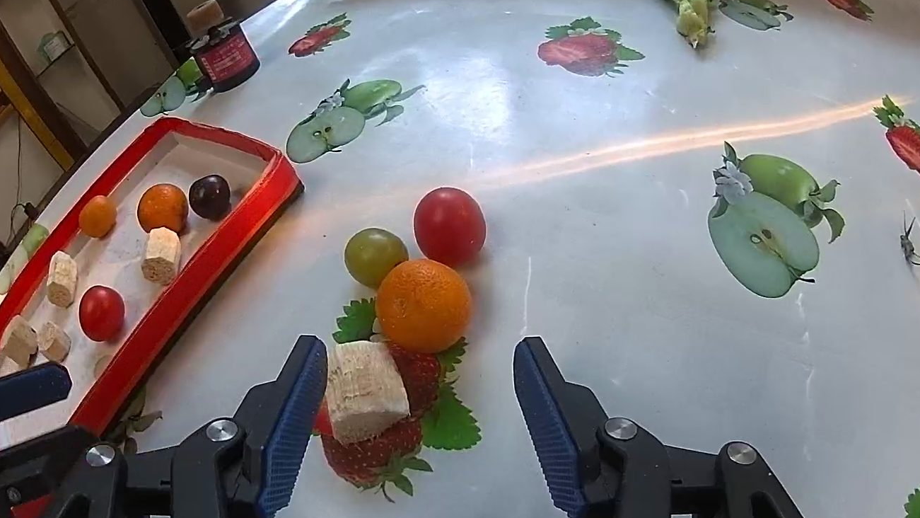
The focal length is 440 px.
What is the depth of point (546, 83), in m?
0.256
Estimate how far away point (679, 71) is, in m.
0.233
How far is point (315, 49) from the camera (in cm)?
39.4
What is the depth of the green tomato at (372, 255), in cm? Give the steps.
True span ≈ 2.5 cm
Endpoints: (351, 276), (394, 234)
Span in the image = √((394 − 351)² + (276 − 234)²) = 60 px
Distance = focal length × true span / span in the image = 440 × 2.5 / 60 = 18.3 cm
